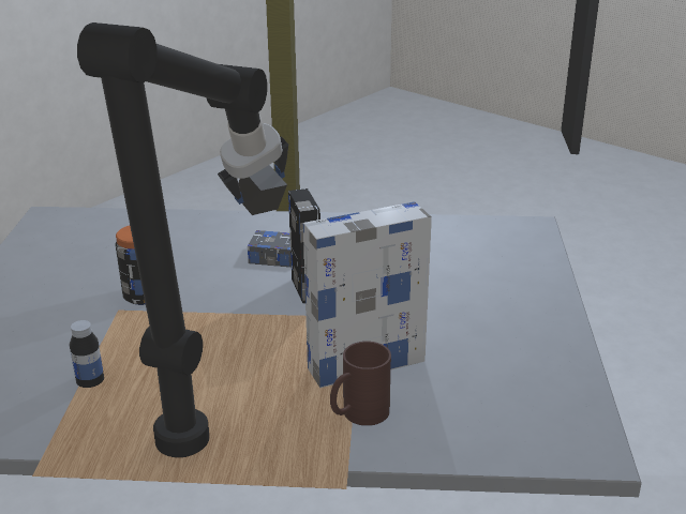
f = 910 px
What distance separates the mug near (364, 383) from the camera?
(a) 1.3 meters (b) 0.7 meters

(a)

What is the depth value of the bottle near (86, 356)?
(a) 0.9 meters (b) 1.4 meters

(b)

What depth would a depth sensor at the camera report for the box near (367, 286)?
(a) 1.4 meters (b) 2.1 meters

(a)

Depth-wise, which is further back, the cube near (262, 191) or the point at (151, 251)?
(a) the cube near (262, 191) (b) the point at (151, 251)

(a)

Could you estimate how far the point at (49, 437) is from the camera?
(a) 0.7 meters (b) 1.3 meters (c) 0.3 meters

(b)

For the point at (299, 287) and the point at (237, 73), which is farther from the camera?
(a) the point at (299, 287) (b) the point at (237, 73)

(a)

